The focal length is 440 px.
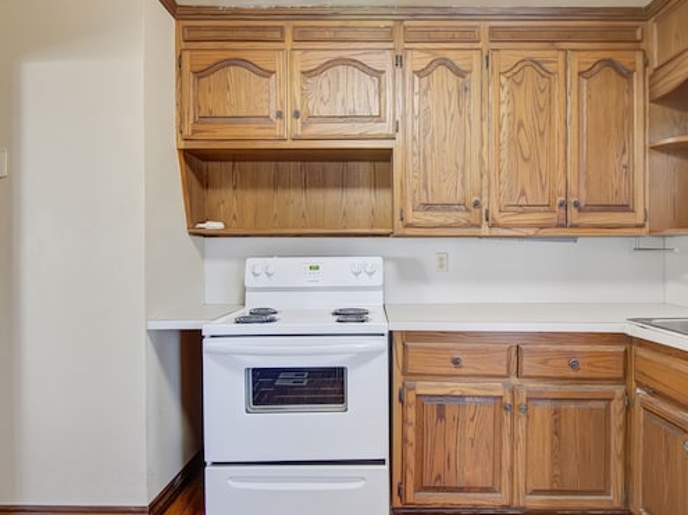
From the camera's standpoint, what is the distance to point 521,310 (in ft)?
6.76

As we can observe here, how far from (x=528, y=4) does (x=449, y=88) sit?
1.72 feet

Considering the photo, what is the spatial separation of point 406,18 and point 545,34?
660mm

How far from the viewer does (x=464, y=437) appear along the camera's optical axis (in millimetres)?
1783

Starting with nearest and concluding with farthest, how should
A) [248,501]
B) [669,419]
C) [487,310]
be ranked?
[669,419] → [248,501] → [487,310]

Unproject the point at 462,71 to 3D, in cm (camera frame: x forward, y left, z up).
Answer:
(203, -56, 88)

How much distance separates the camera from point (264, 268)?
7.53 ft

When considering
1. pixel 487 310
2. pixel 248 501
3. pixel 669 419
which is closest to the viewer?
pixel 669 419

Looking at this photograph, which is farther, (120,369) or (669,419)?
(120,369)

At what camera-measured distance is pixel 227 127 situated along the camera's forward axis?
2.11 metres

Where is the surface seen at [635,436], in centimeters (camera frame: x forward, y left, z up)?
(168, -116, -71)

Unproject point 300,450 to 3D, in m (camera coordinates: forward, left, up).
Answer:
(1.74, 0.17, -0.76)

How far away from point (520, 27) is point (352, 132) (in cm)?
94

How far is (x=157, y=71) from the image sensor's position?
1936 mm

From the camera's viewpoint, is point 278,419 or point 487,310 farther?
point 487,310

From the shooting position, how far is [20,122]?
1856mm

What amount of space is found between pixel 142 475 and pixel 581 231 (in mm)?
2217

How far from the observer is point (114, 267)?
1.83 m

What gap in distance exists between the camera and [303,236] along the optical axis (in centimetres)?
239

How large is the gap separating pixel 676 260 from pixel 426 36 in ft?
5.61

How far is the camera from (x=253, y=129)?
2.10m

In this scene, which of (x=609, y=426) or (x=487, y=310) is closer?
(x=609, y=426)

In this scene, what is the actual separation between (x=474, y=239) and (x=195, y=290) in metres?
1.51
